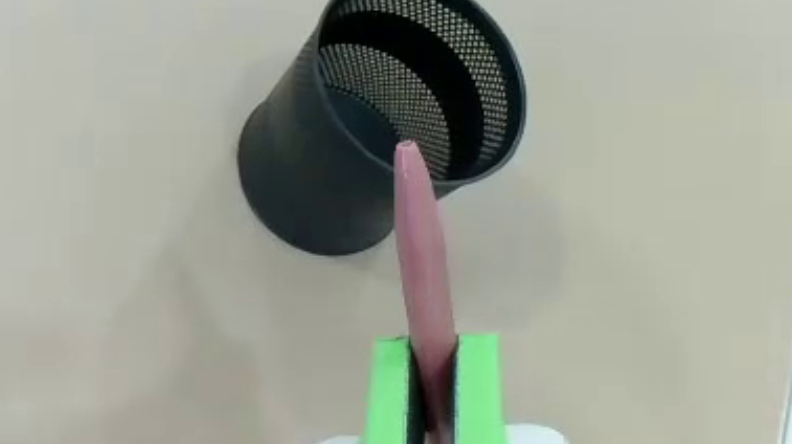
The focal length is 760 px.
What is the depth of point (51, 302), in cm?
26.8
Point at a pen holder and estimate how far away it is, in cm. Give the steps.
Pixel: (384, 118)
Edges: (302, 249), (472, 2)
Apparent size = √((472 − 302)² + (249 − 2)²) = 300 px
True size ≈ 12.5 cm
Distance from the camera = focal length × true size ÷ apparent size = 760 × 12.5 ÷ 300 = 31.7 cm
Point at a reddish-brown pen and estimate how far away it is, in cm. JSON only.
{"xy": [426, 273], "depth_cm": 13.8}
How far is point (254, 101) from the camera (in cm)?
33.7
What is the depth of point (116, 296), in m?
0.281
